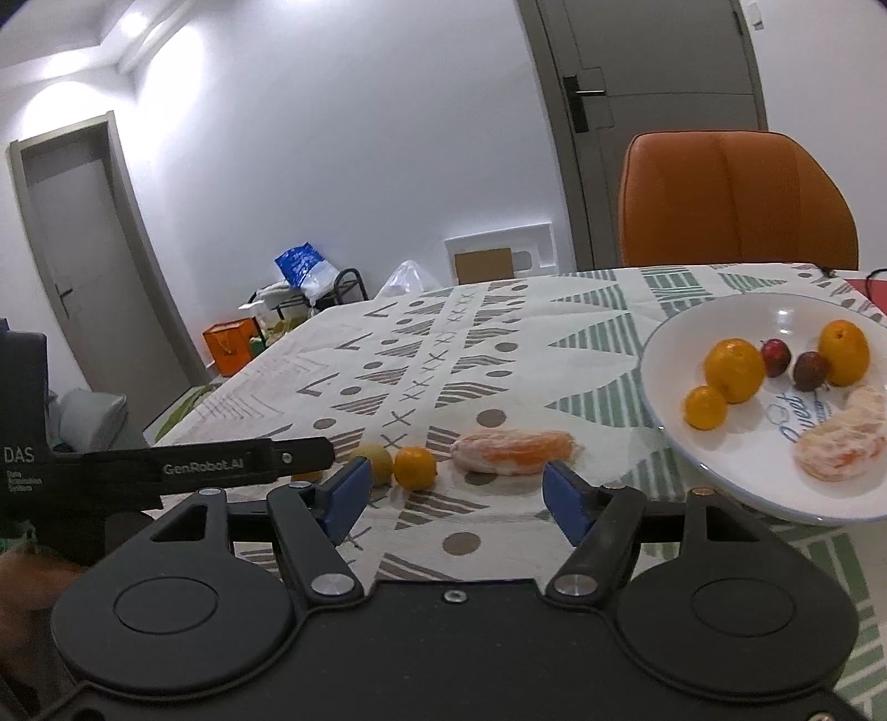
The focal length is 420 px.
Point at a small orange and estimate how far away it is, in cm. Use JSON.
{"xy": [414, 464], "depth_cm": 22.3}
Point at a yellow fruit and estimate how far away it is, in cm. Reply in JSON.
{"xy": [734, 364], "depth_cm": 19.5}
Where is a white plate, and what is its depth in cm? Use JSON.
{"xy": [747, 454], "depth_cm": 17.5}
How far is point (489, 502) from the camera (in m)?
0.208
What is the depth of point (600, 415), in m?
0.239
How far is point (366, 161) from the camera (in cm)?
163.1
